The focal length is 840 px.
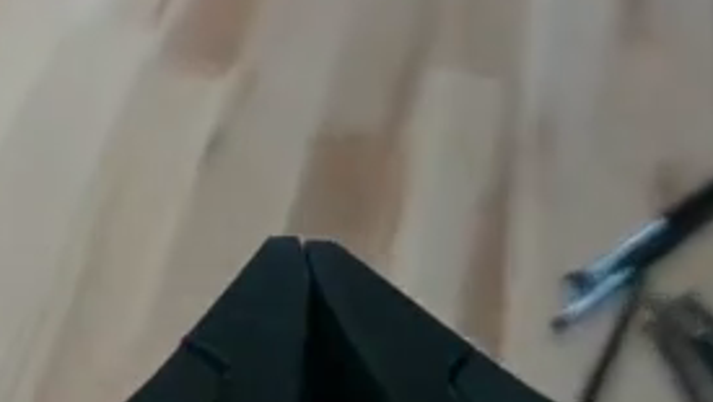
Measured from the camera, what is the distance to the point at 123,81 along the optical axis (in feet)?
1.244

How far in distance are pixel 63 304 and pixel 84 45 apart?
0.141 m

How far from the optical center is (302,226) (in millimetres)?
343

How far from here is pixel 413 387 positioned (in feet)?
0.232

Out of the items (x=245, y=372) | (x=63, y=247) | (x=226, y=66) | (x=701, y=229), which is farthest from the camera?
(x=226, y=66)

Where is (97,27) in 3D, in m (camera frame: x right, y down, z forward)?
(-0.129, -0.086, 0.398)

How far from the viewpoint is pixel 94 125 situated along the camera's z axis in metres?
0.363

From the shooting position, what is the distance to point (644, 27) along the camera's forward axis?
1.408ft

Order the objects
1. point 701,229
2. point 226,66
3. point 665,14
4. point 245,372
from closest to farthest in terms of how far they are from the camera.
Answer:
1. point 245,372
2. point 701,229
3. point 226,66
4. point 665,14

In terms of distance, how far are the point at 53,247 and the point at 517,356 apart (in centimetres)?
18.2

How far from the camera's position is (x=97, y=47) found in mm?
390

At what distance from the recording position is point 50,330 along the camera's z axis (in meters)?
0.305

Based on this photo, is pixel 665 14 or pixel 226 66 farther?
pixel 665 14

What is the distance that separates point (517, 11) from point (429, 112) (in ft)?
0.275

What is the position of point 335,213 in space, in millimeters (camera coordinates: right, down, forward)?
(-10, 5, 348)

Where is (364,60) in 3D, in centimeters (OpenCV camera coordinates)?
(0.2, -6.7, 40.1)

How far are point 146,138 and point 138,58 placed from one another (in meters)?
0.051

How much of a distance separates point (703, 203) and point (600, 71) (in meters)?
0.080

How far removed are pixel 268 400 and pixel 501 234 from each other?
0.291m

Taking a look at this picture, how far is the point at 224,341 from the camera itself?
0.076 m

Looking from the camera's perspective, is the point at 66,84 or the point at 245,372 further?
the point at 66,84

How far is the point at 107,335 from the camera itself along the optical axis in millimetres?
306
